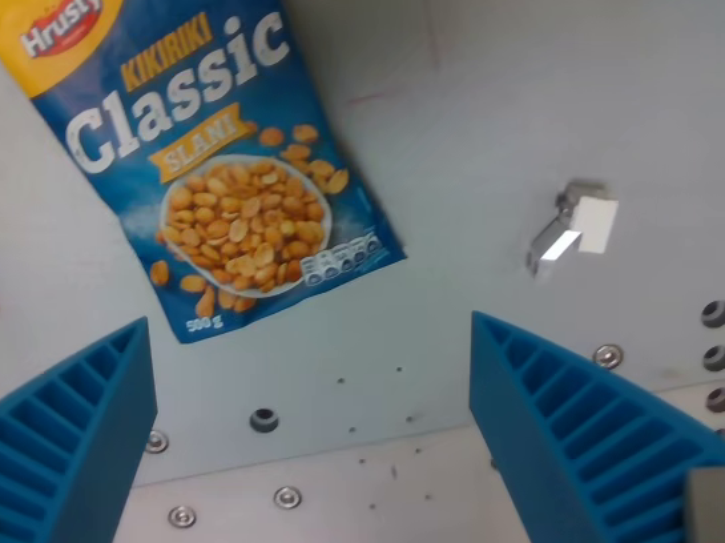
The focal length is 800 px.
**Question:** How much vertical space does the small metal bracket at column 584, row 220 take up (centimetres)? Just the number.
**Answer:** 2.1

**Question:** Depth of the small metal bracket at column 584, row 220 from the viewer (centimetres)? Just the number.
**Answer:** 42.4

